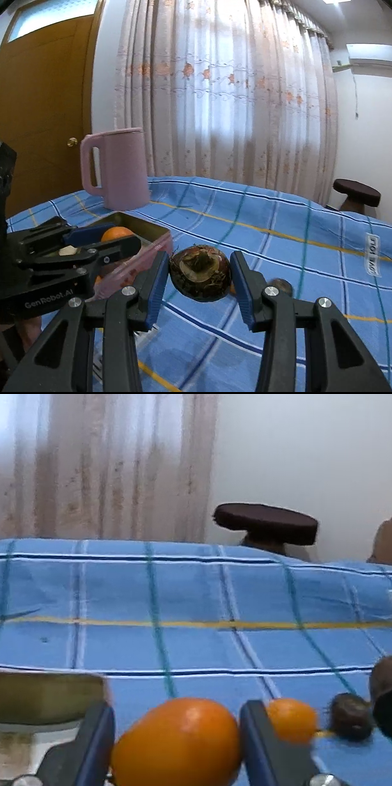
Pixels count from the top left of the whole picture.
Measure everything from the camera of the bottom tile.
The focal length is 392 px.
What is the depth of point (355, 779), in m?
0.219
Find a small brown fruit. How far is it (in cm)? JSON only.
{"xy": [349, 716], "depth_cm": 25.1}
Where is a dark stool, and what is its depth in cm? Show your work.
Pixel: (265, 524)
Edge pixels: (211, 515), (316, 540)
Size in pixels = √((316 − 211)² + (540 − 515)²) = 108 px
Actual size ≈ 60.1 cm
Distance from the camera = focal length × actual size ÷ size in pixels = 392 × 60.1 ÷ 108 = 218.1 cm
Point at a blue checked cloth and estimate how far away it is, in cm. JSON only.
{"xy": [187, 648], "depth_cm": 35.6}
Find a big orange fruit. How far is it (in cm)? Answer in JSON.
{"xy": [178, 754], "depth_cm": 10.0}
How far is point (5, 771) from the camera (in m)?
0.202
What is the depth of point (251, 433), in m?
2.384
